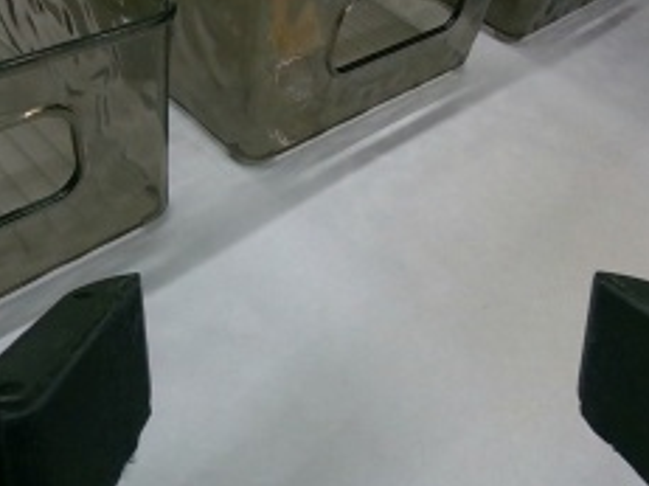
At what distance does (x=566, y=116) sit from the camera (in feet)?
1.007

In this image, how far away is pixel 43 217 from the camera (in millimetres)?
170

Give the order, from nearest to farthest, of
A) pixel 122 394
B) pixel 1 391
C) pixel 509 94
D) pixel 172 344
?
1. pixel 1 391
2. pixel 122 394
3. pixel 172 344
4. pixel 509 94

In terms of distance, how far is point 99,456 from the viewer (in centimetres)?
7.7

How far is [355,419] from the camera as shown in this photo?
0.177 metres

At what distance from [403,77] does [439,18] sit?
62mm

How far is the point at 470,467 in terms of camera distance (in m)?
0.174

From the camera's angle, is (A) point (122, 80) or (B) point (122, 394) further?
(A) point (122, 80)

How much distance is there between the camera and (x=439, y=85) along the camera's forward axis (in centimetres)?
30.3

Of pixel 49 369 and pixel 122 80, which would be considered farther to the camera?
pixel 122 80

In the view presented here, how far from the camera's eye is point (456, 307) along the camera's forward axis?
0.697 feet

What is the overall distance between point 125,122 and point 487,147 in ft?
0.550

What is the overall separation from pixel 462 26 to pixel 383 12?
0.063 m

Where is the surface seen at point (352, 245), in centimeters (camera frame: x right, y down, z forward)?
(1.0, 0.1, 22.2)

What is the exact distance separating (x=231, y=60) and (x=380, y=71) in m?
0.073

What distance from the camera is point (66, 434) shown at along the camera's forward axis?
6.8cm

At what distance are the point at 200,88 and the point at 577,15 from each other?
0.887 feet

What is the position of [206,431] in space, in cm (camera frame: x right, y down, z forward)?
(-3.3, 5.2, 16.6)

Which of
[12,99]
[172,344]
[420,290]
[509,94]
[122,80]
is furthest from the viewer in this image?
[509,94]

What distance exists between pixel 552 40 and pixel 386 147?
16.2 cm

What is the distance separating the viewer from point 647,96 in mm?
337

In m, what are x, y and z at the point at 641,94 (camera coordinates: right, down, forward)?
(0.174, -0.081, 0.337)
